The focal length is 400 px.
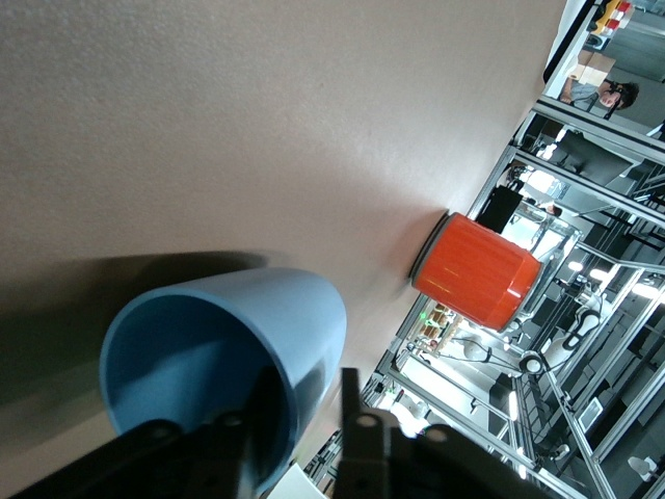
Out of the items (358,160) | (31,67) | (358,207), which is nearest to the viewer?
(31,67)

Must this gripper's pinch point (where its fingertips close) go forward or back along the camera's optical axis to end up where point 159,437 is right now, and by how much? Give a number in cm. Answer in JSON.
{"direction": "back", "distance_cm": 5.5}

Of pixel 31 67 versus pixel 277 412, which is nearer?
pixel 31 67

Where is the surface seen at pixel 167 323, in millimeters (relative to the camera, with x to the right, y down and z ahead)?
(-68, 28, 163)

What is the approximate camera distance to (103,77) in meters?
0.10

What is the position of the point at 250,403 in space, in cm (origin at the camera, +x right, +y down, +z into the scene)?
(-2.8, 4.9, 13.2)

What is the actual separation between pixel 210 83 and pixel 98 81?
37mm

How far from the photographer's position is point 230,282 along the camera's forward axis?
0.480ft

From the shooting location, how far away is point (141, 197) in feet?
0.41

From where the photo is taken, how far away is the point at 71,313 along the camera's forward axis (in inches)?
4.94

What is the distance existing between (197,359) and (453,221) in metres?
0.69

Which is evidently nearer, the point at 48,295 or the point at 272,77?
the point at 48,295

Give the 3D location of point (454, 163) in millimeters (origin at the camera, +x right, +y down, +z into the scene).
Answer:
(177, -134, 599)

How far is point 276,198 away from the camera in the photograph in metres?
0.20

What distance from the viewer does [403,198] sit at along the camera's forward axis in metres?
0.43

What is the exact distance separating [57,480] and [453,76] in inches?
14.89

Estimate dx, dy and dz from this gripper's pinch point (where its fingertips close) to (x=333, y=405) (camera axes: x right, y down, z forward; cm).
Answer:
(0.4, 26.7, 70.6)

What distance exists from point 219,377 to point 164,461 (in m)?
0.09

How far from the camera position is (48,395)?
0.14m

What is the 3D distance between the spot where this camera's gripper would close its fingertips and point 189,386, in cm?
5.6

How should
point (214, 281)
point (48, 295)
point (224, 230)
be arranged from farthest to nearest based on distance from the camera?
point (224, 230) → point (214, 281) → point (48, 295)

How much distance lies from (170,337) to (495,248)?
697 mm

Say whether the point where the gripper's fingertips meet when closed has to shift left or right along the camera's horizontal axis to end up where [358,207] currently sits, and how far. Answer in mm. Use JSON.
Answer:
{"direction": "right", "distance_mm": 29}

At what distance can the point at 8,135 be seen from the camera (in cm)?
8.5

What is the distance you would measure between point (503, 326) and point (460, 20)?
0.61m

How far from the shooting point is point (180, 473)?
0.11 metres

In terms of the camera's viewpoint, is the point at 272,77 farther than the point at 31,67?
Yes
